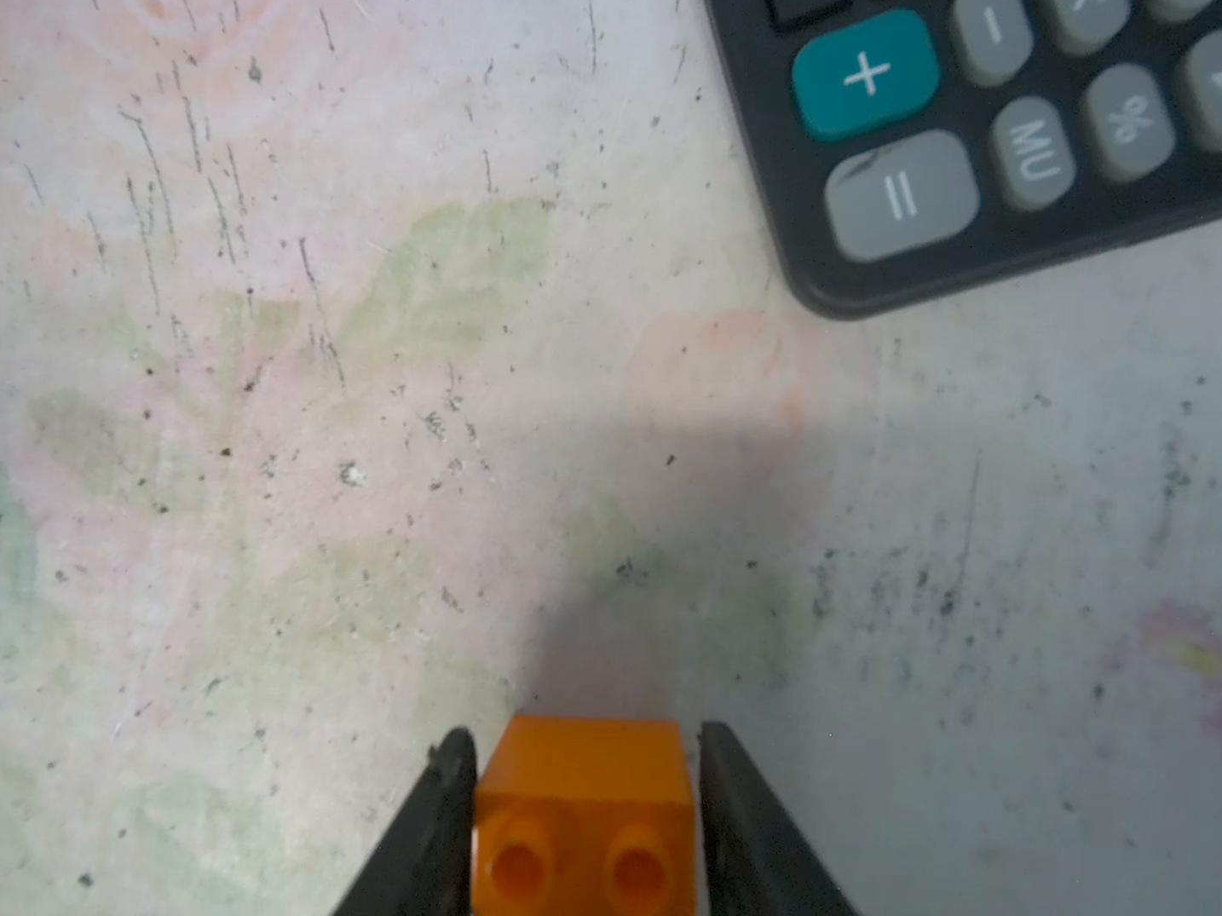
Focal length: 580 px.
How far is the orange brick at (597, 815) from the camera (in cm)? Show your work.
Actual span ≈ 2.8 cm
Edges: (475, 815), (694, 815)
Span in pixels = 694 − 475 = 219 px
Depth = focal length × actual span ÷ span in pixels = 580 × 2.8 ÷ 219 = 7.4 cm
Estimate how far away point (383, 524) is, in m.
0.12
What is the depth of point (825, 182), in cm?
10.6
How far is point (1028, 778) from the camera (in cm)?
10.3
